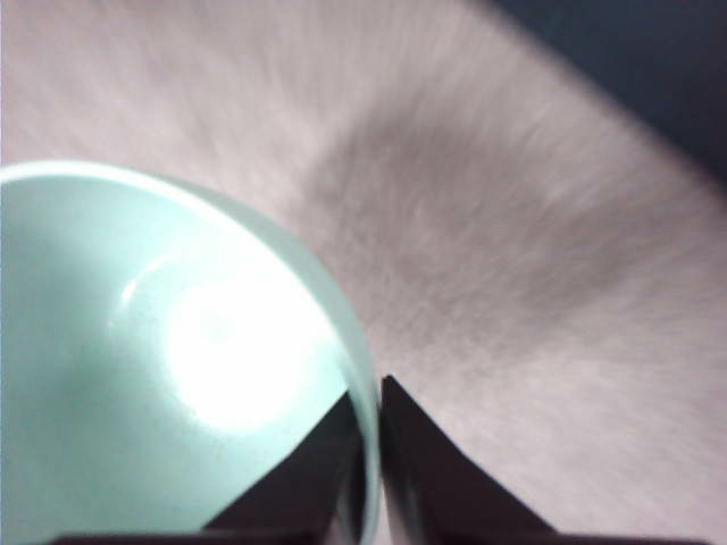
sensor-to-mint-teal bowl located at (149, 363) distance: 16.2cm
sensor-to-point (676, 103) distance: 18.6cm
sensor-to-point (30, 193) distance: 10.9cm
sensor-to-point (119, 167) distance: 9.9cm
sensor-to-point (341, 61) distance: 21.2cm
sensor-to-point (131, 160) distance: 23.7cm
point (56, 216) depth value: 12.1cm
